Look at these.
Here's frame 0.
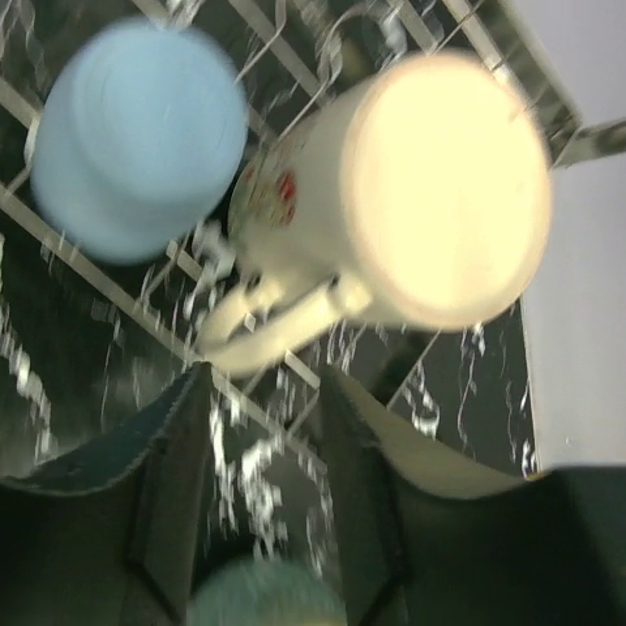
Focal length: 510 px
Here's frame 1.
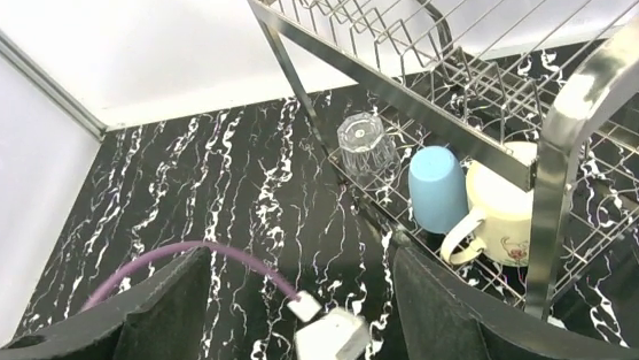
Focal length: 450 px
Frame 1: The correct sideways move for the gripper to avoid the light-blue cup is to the left.
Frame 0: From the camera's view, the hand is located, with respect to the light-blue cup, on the right.
